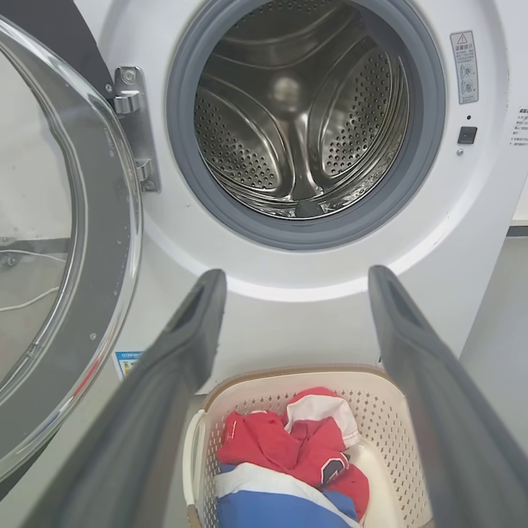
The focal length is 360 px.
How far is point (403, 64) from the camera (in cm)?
43.5
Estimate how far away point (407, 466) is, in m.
0.495
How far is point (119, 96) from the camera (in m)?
0.386
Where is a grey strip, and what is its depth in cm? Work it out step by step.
Position in the image: (463, 65)
Edge pixels: (461, 32), (471, 103)
Span in the image = √((471 - 461)² + (103 - 32)²) = 72 px
Physical span ≈ 8.3 cm
Distance = focal length × physical span / span in the image = 360 × 8.3 / 72 = 41.5 cm
